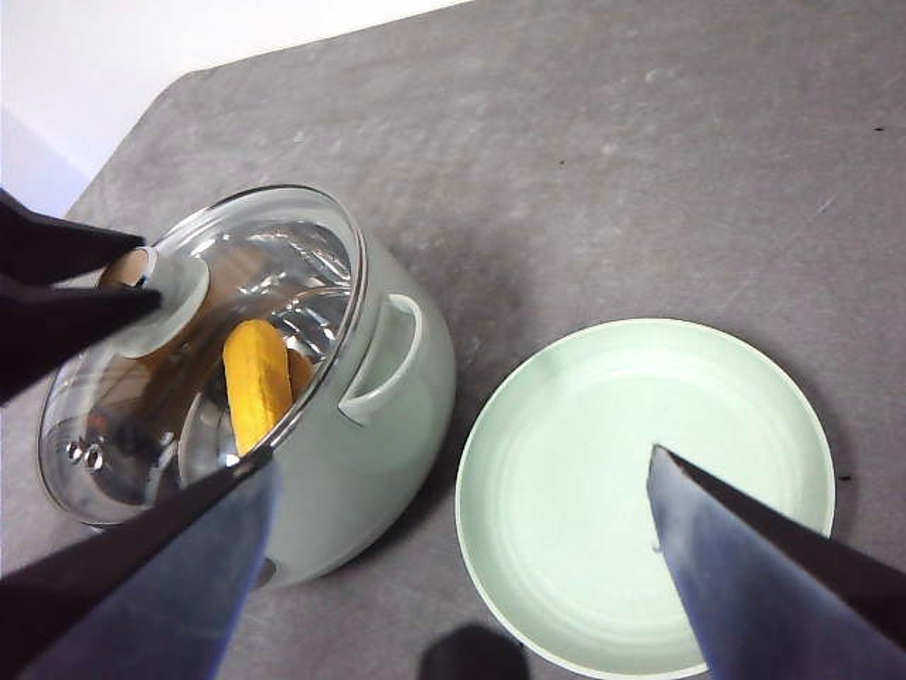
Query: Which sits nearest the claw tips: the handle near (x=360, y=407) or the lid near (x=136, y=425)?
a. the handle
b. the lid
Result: a
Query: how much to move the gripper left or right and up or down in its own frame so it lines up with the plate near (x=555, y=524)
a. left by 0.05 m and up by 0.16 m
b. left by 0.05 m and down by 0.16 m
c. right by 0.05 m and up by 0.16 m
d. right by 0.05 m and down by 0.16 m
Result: d
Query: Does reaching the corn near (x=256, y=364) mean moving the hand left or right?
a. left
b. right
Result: a
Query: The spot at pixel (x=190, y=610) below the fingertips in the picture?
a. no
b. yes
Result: b
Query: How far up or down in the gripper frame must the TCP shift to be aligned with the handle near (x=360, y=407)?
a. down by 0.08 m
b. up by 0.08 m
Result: a
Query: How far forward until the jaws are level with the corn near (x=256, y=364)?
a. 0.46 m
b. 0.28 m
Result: b
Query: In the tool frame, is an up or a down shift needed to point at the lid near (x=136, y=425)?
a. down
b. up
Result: a
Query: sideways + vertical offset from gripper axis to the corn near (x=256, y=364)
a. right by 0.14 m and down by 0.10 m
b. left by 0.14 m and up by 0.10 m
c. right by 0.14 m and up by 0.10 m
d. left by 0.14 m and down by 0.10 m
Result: d
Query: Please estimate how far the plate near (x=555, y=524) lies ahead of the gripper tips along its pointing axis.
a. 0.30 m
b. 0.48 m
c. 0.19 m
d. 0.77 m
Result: c
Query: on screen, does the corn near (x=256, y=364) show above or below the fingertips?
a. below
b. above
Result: b
